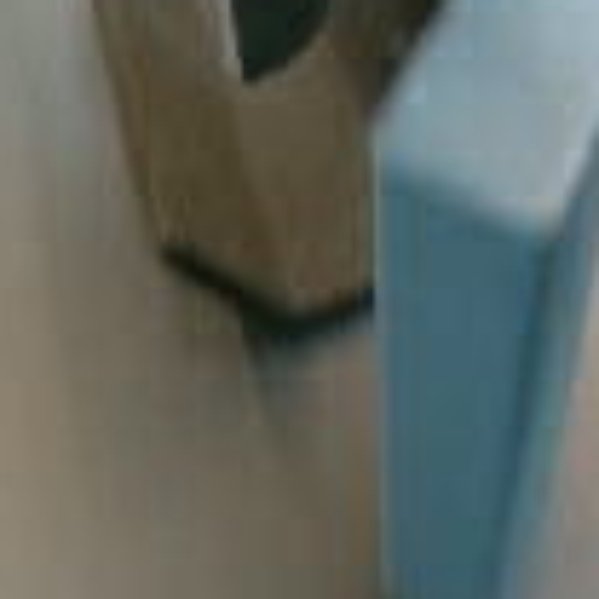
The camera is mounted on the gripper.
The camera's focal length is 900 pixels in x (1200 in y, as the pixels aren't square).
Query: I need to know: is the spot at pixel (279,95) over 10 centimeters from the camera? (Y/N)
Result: Y.
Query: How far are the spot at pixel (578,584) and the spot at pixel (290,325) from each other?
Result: 8.7 centimeters.
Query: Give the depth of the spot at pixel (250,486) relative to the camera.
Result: 21.0 centimeters.
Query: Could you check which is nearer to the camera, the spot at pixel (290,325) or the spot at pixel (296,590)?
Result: The spot at pixel (296,590).
